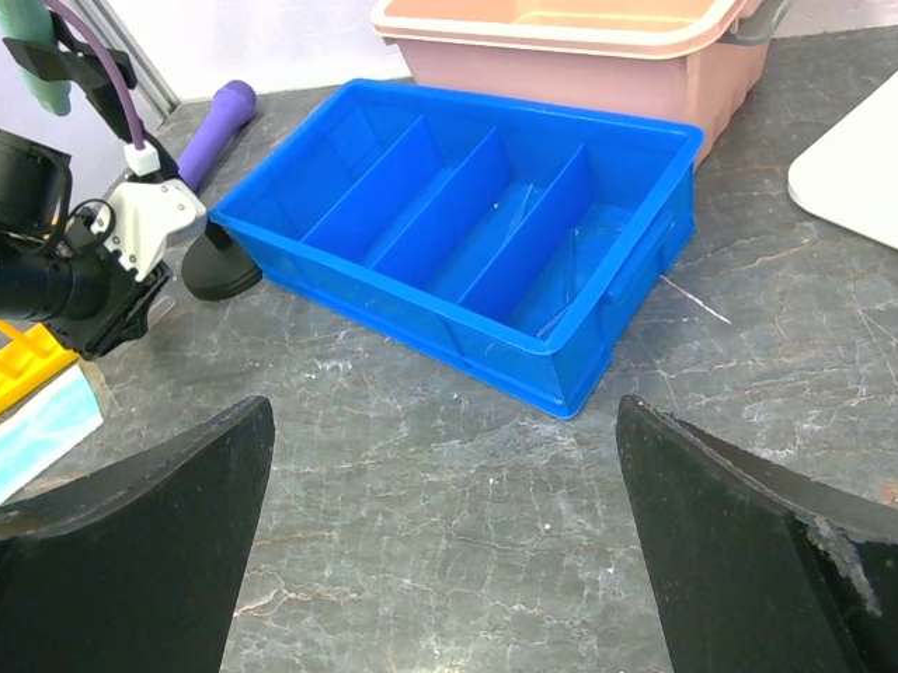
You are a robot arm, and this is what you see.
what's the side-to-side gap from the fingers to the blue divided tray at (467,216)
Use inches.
0.6 right

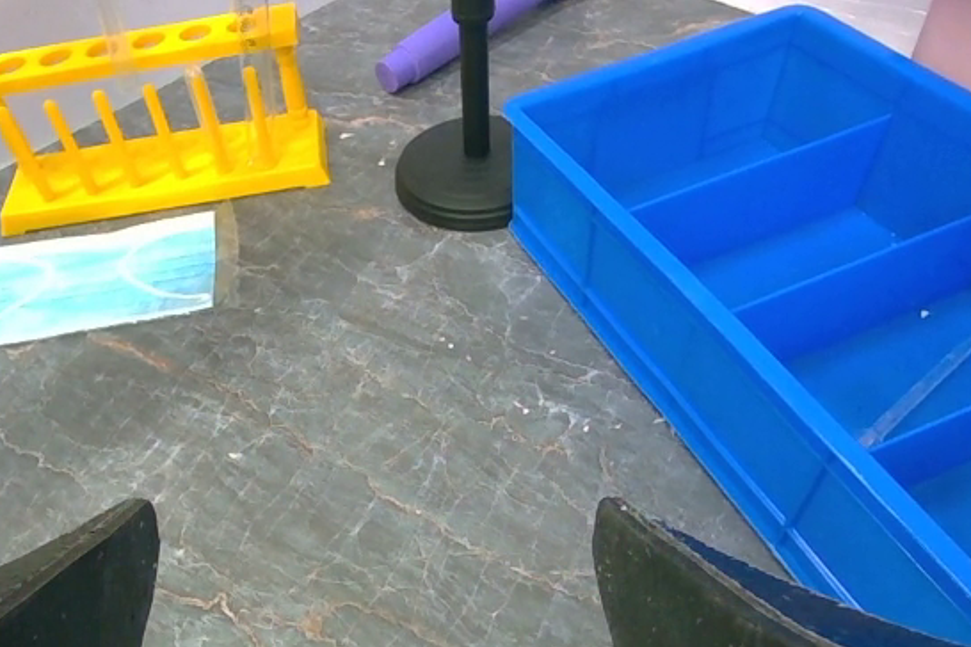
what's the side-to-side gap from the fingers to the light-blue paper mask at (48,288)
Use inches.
8.5 left

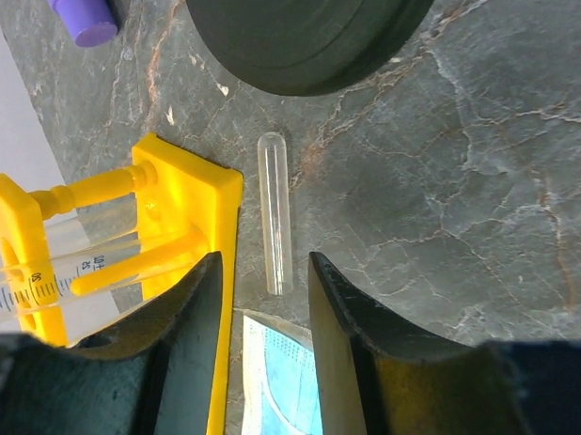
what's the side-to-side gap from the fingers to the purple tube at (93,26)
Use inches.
3.6 left

